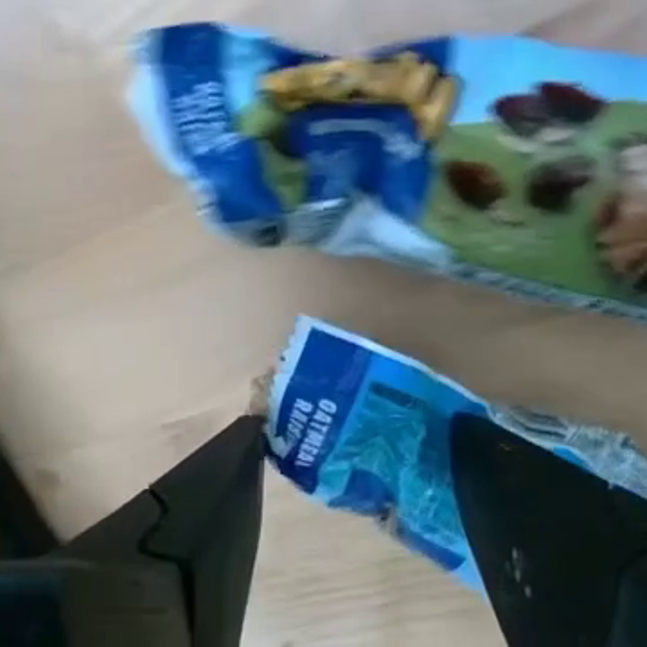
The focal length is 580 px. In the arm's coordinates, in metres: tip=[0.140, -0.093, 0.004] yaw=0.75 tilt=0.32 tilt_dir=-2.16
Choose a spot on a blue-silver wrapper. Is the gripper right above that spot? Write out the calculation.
Blue-silver wrapper: at (376, 432)
Where the gripper would land: (353, 431)
Error right in the image ≈ 0.006 m
Error up in the image ≈ 0.004 m
Image right, in the arm's axes = (cos(yaw), sin(yaw)) = (cos(0.75), sin(0.75)) = (0.732, 0.682)
Image up, in the arm's axes = (-sin(yaw), cos(yaw)) = (-0.682, 0.732)
Move = error right × image right + error up × image up = 0.006 × (0.732, 0.682) + 0.004 × (-0.682, 0.732) = (0.002, 0.007) m
New position = tip + move = (0.140, -0.093) + (0.002, 0.007) = (0.142, -0.086) m
Distance to move = √(0.002² + 0.007²) = 0.007 m
Lined up (within 0.02 m)? 0.007 < 0.02, so yes
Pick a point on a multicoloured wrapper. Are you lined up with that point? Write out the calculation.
Multicoloured wrapper: at (565, 180)
Where the gripper would land: (353, 431)
Error right in the image ≈ 0.029 m
Error up in the image ≈ 0.046 m
Image right, in the arm's axes = (cos(yaw), sin(yaw)) = (cos(0.75), sin(0.75)) = (0.732, 0.682)
Image up, in the arm's axes = (-sin(yaw), cos(yaw)) = (-0.682, 0.732)
Move = error right × image right + error up × image up = 0.029 × (0.732, 0.682) + 0.046 × (-0.682, 0.732) = (-0.010, 0.053) m
New position = tip + move = (0.140, -0.093) + (-0.010, 0.053) = (0.130, -0.040) m
Distance to move = √((-0.010)² + 0.053²) = 0.054 m
Lined up (within 0.02 m)? 0.054 ≥ 0.02, so no
